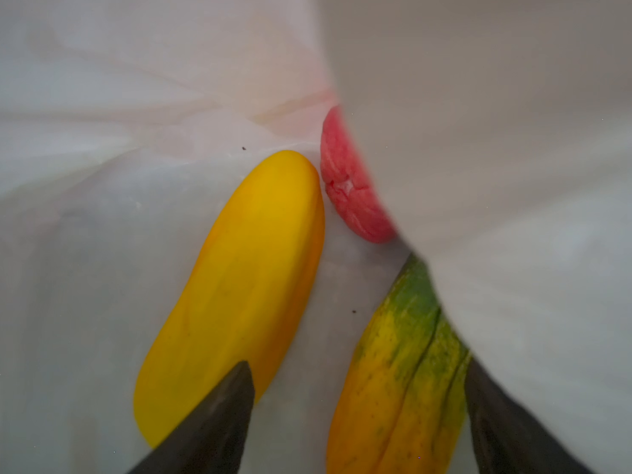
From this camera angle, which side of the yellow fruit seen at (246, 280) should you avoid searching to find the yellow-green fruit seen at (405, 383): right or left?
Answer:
left
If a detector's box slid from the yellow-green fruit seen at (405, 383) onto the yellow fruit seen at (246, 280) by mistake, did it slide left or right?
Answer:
left
